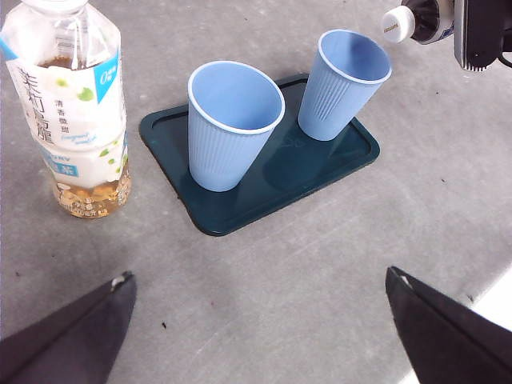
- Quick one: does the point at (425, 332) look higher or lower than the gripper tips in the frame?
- lower
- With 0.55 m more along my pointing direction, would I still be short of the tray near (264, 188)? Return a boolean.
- false
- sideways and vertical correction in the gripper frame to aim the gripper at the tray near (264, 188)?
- right: 0.001 m and down: 0.064 m
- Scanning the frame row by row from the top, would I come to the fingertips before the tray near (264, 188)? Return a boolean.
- false
